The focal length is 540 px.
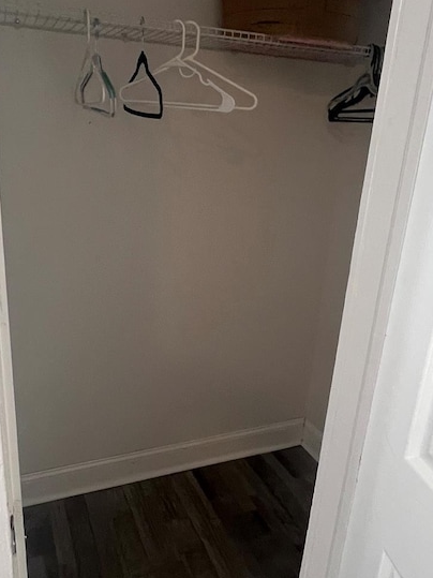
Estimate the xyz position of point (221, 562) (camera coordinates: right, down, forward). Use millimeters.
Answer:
(16, 942, 1847)

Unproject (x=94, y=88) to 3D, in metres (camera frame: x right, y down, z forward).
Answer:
(-0.39, -0.63, 1.70)

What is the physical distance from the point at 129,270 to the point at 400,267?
1197 mm

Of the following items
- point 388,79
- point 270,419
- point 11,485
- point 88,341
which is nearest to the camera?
point 11,485

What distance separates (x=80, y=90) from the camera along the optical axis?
5.33ft

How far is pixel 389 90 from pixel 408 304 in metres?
0.35

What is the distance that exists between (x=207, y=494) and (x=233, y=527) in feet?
0.65

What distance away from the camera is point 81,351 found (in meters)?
1.95

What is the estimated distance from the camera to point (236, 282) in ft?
6.91

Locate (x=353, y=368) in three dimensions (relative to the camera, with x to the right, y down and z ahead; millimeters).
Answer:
(261, 152, 1033)

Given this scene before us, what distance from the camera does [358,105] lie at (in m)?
2.00

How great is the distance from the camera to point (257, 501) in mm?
2149

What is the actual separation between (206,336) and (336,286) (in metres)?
0.58

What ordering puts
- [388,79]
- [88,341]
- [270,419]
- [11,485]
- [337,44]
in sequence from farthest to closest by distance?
1. [270,419]
2. [88,341]
3. [337,44]
4. [388,79]
5. [11,485]

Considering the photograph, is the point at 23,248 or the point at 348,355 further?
the point at 23,248

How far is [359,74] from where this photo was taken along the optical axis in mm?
1989

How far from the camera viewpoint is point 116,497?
2.12m

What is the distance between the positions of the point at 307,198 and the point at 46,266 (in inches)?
39.6

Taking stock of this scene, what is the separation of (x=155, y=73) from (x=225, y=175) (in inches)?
16.7

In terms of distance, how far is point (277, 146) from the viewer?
197 centimetres

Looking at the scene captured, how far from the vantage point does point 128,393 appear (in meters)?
2.09

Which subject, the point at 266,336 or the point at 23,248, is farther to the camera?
the point at 266,336

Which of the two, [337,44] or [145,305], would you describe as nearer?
[337,44]
